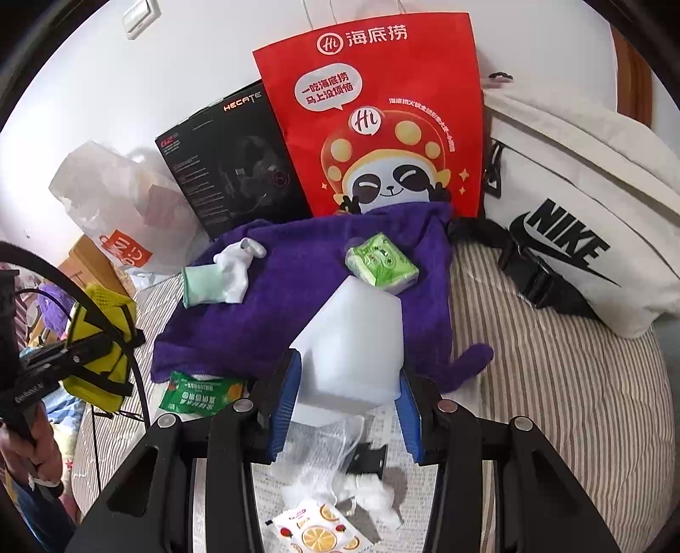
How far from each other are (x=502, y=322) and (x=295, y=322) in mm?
218

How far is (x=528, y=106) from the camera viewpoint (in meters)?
0.157

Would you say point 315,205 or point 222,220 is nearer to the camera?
point 315,205

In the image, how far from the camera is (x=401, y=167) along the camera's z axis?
0.271 metres

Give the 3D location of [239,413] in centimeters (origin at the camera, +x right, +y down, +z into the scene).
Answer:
(-3.4, 4.0, 7.2)

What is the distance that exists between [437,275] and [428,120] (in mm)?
165

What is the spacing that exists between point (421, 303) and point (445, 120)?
0.642ft

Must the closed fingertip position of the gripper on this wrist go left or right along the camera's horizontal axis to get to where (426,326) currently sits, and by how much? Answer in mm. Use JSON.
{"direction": "right", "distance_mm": 71}

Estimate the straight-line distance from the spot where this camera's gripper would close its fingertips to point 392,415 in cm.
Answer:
10.6

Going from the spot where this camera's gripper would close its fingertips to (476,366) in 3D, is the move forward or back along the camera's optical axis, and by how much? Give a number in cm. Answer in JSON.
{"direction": "forward", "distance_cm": 4.7}

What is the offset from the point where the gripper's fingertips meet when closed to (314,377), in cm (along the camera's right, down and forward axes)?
(-1.5, 0.2, -1.9)

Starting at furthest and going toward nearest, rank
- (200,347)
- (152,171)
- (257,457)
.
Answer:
(152,171) > (200,347) > (257,457)

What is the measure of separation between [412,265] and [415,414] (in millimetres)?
202

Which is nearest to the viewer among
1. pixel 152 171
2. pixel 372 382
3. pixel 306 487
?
pixel 372 382

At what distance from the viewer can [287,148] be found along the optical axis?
0.283 meters

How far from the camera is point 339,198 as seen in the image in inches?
12.67

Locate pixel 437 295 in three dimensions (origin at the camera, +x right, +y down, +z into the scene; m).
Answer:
(0.084, 0.005, 0.228)

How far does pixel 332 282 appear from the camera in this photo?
30.4cm

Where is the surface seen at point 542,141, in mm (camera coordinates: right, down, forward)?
(192, -144, 170)

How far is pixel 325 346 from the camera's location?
11.2cm

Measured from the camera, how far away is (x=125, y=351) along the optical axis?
5.80 inches

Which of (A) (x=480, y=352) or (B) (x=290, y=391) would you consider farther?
(A) (x=480, y=352)

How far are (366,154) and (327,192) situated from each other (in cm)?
7.6

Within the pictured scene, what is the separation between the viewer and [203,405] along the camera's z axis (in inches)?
9.38

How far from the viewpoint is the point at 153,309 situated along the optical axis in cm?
38.5

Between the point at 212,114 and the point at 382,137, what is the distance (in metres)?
0.219

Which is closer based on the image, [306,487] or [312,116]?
[306,487]
